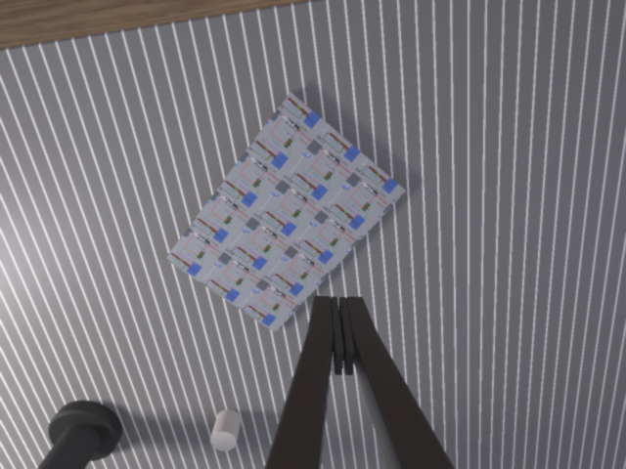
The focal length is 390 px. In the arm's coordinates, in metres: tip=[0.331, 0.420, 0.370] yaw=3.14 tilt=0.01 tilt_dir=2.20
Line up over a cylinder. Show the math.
Cylinder: pixel (225, 430)
Where the gripper would land: (319, 169)
Gap right in the picture: about -0.109 m
Gap up in the picture: about -0.331 m
Picture right, in the arm's axes = (cos(yaw), sin(yaw)) = (cos(3.14), sin(3.14)) = (-1.000, 0.002)
Picture up, in the arm's axes = (-sin(yaw), cos(yaw)) = (-0.002, -1.000)
Move = gap right * picture right + gap up * picture up = -0.109 * (-1.000, 0.002) + (-0.331) * (-0.002, -1.000) = (0.110, 0.331) m
Goal = tip + move = (0.331, 0.420) + (0.110, 0.331) = (0.441, 0.751) m
Distance to move = sqrt(0.110^2 + 0.331^2) = 0.349 m
Lined up to begin with (within 0.02 m)? 0.349 >= 0.02, so no
